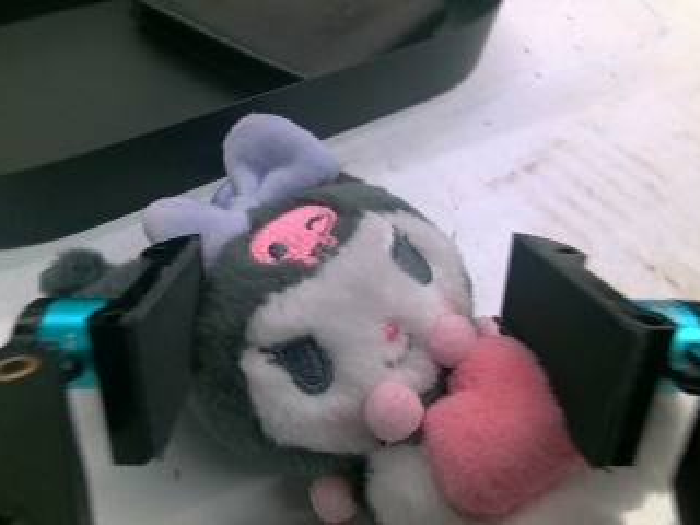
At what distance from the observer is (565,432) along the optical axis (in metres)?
0.072

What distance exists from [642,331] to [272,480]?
8.8 cm

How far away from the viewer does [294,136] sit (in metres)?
0.117

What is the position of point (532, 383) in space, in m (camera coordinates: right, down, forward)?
(0.028, 0.019, 0.075)

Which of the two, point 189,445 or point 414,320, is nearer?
point 414,320

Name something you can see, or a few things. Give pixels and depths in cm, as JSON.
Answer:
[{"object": "plush", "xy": [342, 337], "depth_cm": 8.8}]

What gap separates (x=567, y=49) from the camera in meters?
0.248

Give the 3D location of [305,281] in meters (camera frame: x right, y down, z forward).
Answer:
(-0.009, 0.004, 0.092)

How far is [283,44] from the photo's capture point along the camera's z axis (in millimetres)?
193

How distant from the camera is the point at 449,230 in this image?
168mm

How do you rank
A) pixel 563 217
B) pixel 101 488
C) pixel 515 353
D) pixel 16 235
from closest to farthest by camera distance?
pixel 515 353 < pixel 101 488 < pixel 16 235 < pixel 563 217

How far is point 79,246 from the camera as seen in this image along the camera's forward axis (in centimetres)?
14.5

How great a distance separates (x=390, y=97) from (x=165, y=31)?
0.346 feet

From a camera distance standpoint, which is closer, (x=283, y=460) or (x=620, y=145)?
(x=283, y=460)

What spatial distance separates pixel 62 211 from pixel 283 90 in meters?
0.079

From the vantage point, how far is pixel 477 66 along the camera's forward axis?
0.229m

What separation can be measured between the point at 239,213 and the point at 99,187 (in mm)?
68

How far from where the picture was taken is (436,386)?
0.088 meters
